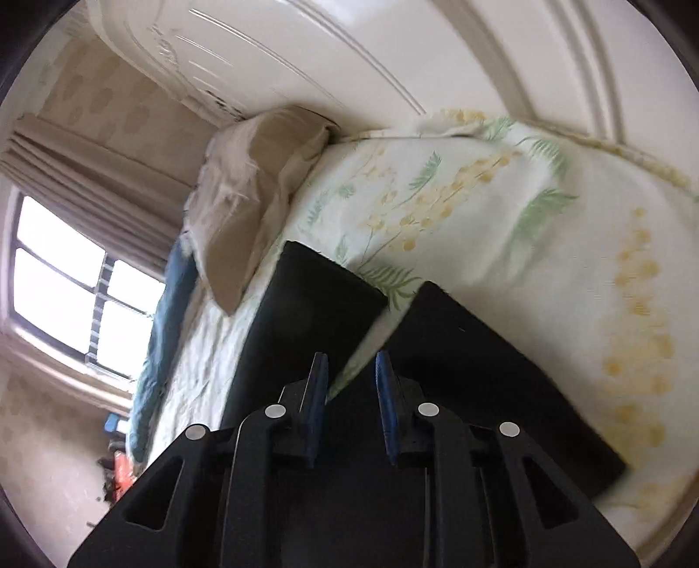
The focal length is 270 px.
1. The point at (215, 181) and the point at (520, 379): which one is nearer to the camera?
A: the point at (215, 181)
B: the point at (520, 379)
B
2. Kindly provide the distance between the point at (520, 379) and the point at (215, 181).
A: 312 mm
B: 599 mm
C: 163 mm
B
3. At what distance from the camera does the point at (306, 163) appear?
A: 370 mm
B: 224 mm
A
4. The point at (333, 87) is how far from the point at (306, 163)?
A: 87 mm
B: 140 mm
B
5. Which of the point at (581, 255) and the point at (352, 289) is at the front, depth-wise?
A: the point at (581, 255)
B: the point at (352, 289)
A
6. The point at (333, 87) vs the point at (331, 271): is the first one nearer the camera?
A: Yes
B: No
B
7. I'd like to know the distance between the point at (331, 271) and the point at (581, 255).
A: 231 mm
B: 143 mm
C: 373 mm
B
